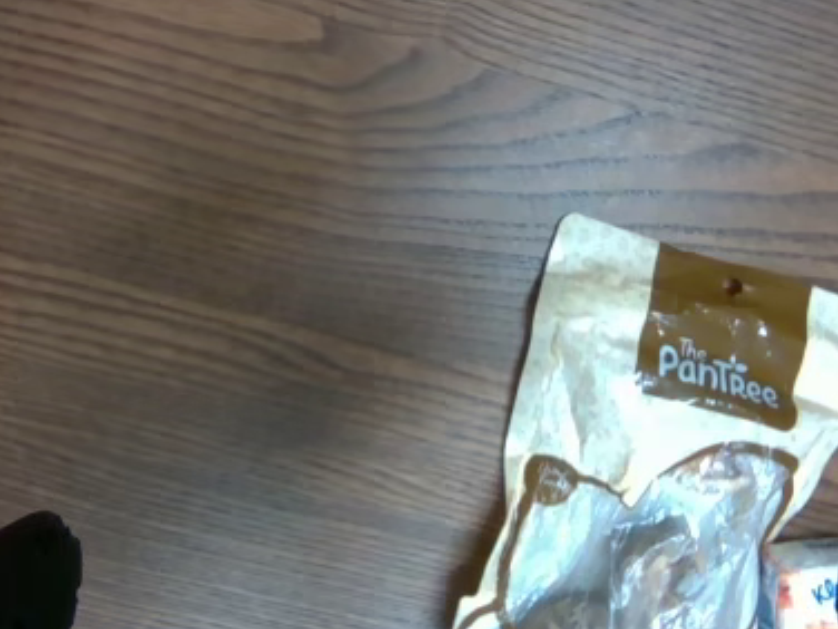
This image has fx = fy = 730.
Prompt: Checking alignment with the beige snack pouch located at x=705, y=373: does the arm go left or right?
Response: Compared with the jaws, the beige snack pouch located at x=705, y=373 is off to the right.

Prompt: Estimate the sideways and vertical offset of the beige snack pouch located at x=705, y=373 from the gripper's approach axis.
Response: The alignment correction needed for the beige snack pouch located at x=705, y=373 in the tool frame is 10 cm right and 8 cm down.

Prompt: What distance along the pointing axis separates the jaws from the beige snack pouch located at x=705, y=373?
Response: The remaining forward travel before the fingers are even with the beige snack pouch located at x=705, y=373 is 17 cm.

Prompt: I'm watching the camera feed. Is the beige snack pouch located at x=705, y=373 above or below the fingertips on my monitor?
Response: In the picture, the beige snack pouch located at x=705, y=373 is above the fingertips.

